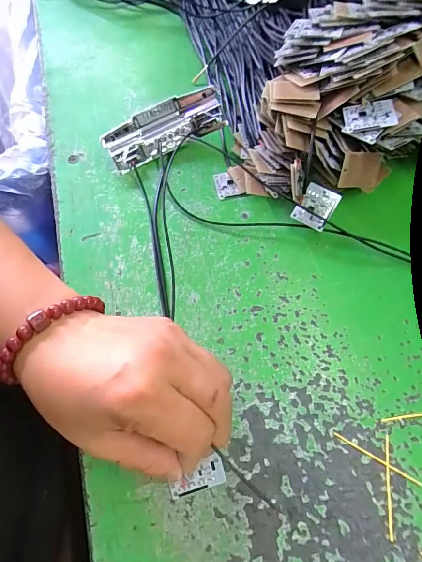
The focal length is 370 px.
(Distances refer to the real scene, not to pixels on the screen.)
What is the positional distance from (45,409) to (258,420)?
0.399ft

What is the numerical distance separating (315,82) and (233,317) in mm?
180

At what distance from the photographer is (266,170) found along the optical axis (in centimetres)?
28.1

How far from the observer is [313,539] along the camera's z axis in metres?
0.202

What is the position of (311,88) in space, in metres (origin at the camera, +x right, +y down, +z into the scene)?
(0.074, -0.140, 0.271)

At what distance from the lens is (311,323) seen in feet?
0.825

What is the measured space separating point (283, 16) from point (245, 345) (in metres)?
0.299

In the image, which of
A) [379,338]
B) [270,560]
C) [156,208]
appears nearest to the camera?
[270,560]

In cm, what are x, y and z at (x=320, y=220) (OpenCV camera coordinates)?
(7.9, -4.4, 26.9)

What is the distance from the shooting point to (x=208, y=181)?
0.301 metres

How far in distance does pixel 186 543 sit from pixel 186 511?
1.5 centimetres

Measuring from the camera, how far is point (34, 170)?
0.336 metres

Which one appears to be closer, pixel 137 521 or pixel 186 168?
pixel 137 521

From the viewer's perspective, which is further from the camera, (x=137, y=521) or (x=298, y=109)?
(x=298, y=109)

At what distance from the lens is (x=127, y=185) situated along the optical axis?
302mm

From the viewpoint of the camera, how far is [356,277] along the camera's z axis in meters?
0.266

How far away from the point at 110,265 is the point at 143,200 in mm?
61

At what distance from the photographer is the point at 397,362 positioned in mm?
242

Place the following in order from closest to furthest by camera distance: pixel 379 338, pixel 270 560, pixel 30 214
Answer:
pixel 270 560, pixel 379 338, pixel 30 214

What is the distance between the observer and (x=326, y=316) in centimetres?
25.3

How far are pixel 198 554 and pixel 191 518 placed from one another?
1.7cm

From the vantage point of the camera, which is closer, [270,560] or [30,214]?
[270,560]

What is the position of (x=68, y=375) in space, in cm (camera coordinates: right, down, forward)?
(-6.9, 4.6, 18.0)
